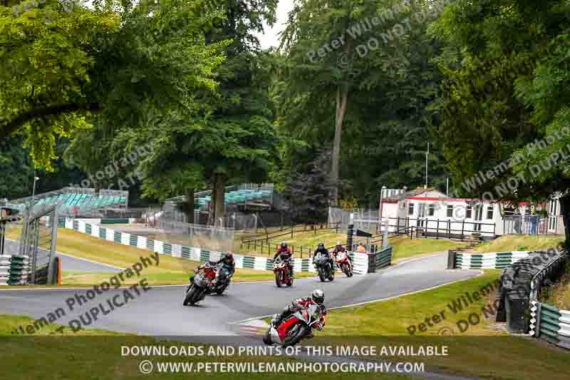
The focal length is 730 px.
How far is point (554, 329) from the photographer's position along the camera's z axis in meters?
17.7

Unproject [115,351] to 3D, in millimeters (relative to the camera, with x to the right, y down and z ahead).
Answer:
(-2838, 2701, 12281)

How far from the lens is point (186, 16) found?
802 inches

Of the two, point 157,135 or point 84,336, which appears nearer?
point 84,336

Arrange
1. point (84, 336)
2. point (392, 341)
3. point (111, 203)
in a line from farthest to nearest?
1. point (111, 203)
2. point (392, 341)
3. point (84, 336)

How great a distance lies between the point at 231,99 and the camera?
49.9 m

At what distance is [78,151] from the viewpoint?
5816 cm

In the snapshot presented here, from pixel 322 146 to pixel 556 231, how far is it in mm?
31495

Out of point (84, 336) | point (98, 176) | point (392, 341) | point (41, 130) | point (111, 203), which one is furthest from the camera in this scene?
point (111, 203)

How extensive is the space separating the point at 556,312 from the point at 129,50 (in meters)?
12.6

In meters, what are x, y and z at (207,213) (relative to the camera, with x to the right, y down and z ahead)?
(-6.35, 1.93, 60.12)

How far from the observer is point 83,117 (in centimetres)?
2191

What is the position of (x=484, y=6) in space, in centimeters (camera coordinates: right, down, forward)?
(663, -607, 2428)

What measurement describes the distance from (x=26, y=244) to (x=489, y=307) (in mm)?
15243

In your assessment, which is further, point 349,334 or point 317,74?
point 317,74

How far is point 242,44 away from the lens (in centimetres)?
5181

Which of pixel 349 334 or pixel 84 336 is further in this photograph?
pixel 349 334

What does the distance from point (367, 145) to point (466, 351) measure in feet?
170

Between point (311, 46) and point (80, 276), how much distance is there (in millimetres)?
31346

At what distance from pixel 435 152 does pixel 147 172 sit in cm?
2562

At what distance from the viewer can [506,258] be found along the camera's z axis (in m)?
33.9

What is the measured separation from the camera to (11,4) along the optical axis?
755 inches

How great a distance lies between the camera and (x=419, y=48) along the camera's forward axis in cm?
6575
